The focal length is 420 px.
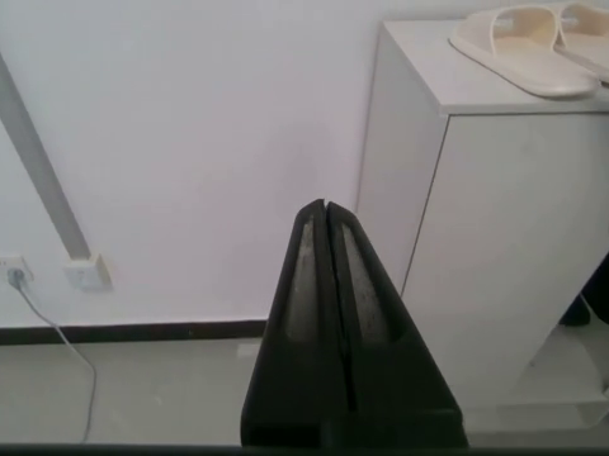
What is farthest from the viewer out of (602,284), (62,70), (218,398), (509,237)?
(218,398)

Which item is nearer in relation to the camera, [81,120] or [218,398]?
[81,120]

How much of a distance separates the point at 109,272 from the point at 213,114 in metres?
0.42

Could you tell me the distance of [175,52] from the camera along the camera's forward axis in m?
0.55

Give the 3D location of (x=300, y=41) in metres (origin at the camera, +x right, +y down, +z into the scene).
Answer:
(-0.007, -0.249, 0.553)

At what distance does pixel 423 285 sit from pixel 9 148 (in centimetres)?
63.3

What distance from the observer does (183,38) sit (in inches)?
21.16

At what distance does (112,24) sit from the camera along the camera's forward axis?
52.0 centimetres

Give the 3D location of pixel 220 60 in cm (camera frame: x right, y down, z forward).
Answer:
(-11.5, -22.7, 55.9)

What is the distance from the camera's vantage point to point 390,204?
525 mm

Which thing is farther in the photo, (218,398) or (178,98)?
(218,398)

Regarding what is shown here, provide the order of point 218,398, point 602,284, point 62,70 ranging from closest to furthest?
point 62,70
point 602,284
point 218,398

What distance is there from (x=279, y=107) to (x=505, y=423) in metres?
0.78

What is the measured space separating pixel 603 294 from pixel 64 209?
2.983ft

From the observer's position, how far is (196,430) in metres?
0.83

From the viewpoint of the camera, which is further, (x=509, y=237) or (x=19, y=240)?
(x=19, y=240)

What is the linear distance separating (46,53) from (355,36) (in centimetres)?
41.0

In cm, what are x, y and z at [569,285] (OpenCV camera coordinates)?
(32.7, 7.2, 51.9)

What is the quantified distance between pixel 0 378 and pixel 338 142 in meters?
0.90

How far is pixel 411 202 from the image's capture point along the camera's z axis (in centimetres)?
44.2

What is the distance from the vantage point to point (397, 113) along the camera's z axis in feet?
1.57

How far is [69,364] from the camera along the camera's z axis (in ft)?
3.01

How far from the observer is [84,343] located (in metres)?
0.95
